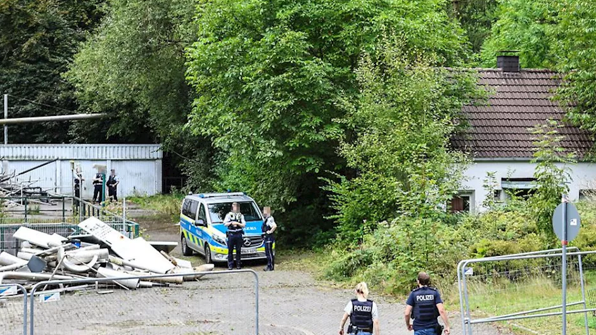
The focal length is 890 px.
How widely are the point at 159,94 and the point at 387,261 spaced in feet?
78.9

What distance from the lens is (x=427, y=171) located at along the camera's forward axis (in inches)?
911

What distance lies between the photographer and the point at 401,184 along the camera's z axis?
23255mm

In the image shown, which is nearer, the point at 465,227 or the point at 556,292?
the point at 556,292

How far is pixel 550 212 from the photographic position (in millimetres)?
19662

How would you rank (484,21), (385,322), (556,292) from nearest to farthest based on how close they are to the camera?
1. (556,292)
2. (385,322)
3. (484,21)

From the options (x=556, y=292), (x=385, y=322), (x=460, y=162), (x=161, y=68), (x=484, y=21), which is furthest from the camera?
(x=484, y=21)

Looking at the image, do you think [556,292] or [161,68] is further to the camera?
[161,68]

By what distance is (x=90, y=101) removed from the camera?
5625 centimetres

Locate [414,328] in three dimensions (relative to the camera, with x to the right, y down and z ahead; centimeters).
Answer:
(159, 221, 1209)

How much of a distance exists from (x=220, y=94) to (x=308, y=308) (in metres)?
12.3

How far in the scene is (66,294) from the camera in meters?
15.6

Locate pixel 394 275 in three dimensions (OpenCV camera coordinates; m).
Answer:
(2.24, 2.50, 20.45)

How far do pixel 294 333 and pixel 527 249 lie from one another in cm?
649

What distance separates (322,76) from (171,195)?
26.7 m

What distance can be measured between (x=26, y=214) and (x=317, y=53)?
35.6ft

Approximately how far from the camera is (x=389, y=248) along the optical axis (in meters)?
21.5

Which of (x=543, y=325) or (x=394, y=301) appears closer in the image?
(x=543, y=325)

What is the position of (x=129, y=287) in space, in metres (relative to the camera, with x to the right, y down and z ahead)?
(-3.24, 2.30, 17.15)

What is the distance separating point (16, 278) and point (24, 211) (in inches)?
427

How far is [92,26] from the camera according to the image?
61963 mm

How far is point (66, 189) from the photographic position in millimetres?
53391

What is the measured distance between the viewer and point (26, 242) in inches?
880
